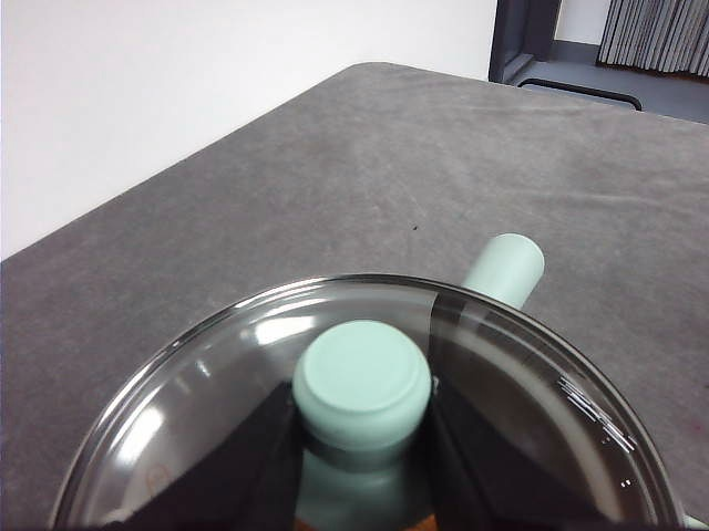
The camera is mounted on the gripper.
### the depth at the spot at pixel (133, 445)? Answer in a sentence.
The distance from the camera to the spot at pixel (133, 445) is 14.9 centimeters.

